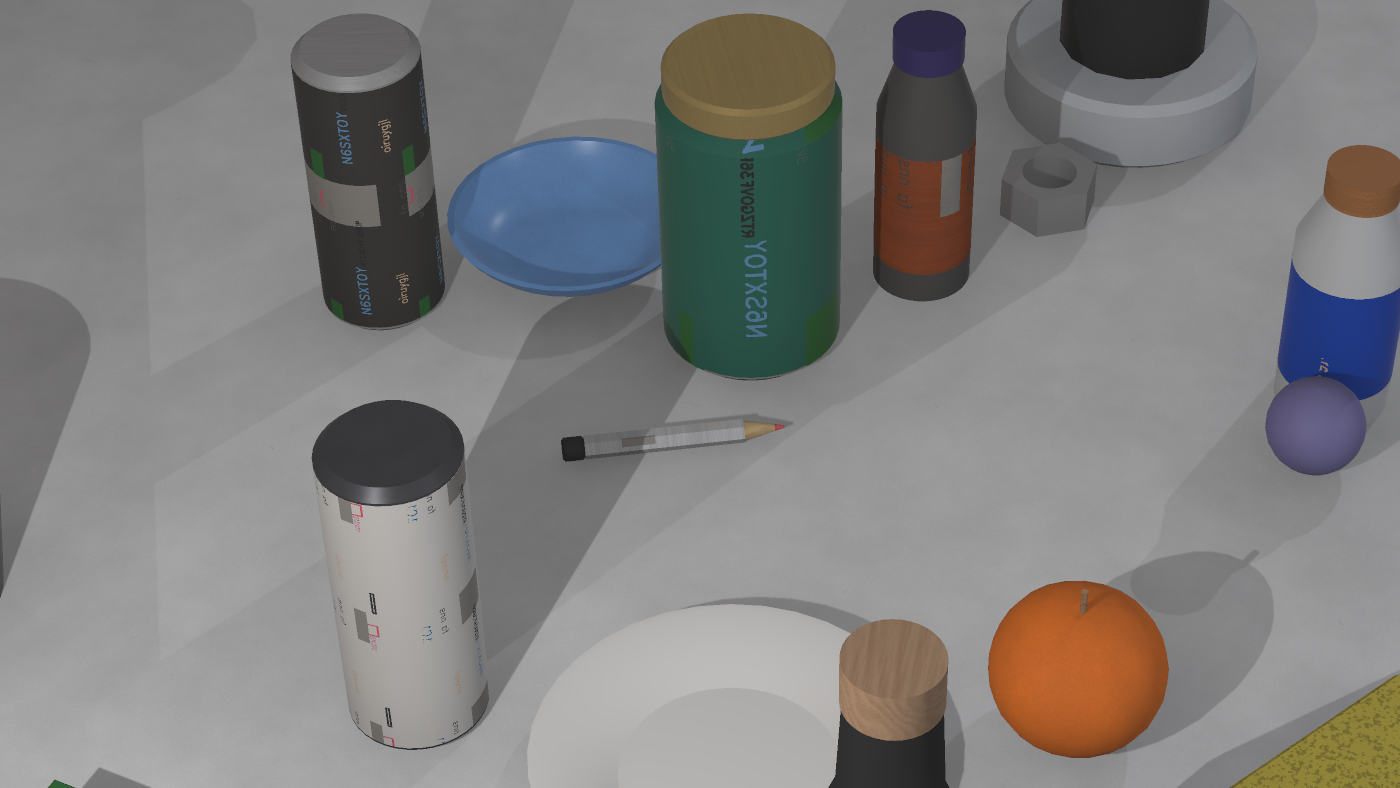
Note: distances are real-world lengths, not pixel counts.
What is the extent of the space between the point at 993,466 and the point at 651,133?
0.889 feet

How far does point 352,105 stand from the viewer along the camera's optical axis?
119.6cm

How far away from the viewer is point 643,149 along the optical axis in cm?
133.7

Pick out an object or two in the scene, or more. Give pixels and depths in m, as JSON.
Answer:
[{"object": "nut", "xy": [1048, 189], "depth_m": 1.311}, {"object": "pencil", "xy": [663, 439], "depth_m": 1.214}]

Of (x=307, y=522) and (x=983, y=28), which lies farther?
(x=983, y=28)

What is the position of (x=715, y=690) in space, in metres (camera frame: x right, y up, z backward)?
(0.006, -0.111, -1.115)

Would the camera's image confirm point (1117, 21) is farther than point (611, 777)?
Yes

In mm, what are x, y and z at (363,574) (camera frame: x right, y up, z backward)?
(-118, -63, -1037)

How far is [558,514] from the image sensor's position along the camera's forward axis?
119.4 cm

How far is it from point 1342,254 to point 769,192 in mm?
227

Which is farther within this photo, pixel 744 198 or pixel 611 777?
pixel 744 198

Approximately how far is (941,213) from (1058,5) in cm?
18.4

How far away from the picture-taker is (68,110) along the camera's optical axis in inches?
55.39

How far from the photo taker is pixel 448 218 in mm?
1303

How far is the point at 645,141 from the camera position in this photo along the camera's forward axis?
1.378m

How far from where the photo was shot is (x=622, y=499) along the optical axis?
1.199 m

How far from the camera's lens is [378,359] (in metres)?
1.267

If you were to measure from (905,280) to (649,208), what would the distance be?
4.93 inches
